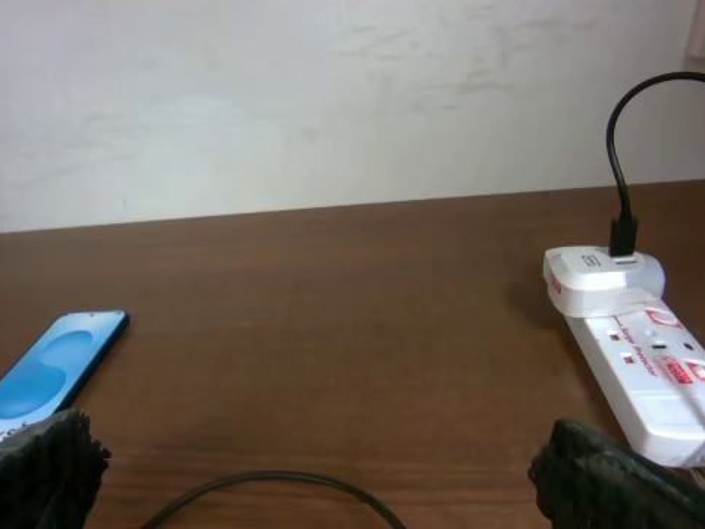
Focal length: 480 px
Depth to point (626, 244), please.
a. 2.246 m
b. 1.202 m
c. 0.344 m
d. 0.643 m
c.
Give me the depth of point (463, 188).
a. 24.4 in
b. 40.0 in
a.
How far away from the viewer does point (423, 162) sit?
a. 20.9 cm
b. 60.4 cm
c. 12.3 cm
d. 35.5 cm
b.
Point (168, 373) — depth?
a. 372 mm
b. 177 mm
a.
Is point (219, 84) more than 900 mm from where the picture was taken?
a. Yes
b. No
b.
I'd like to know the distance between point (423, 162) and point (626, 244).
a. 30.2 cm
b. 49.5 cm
a.
